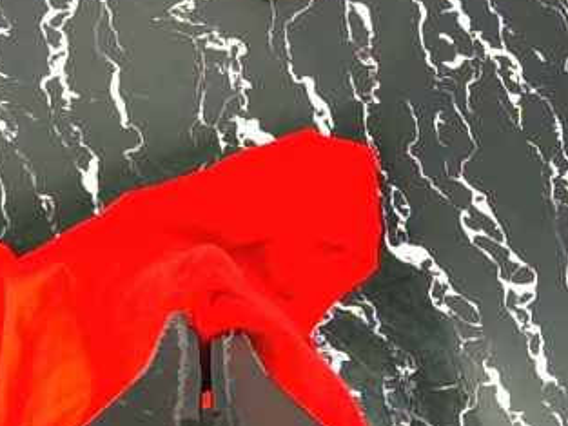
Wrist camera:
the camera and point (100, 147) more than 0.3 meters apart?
yes
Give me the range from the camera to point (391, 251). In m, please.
0.512
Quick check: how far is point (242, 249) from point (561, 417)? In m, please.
0.241
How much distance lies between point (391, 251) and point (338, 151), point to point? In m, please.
0.081
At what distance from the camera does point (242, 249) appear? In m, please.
0.466
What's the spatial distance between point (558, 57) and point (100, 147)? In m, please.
0.347
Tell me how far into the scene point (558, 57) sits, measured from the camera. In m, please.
0.552
